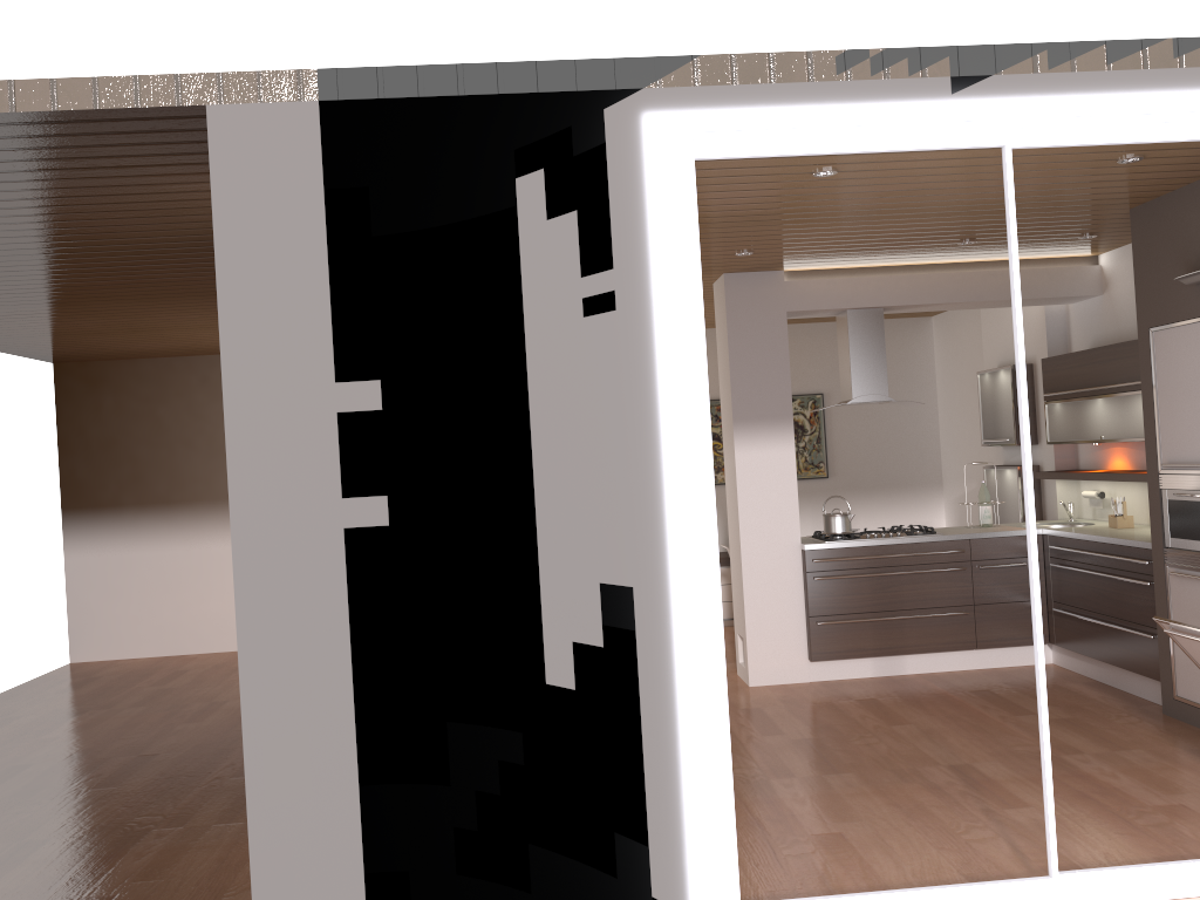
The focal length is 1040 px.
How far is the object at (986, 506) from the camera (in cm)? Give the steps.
Opposite edges: (983, 480), (986, 526)
Real size ~ 31.9 cm
Size in the image = sqrt((986 - 983)**2 + (526 - 480)**2) = 46 px
Depth = focal length * real size / size in the image = 1040 * 31.9 / 46 = 721.2 cm
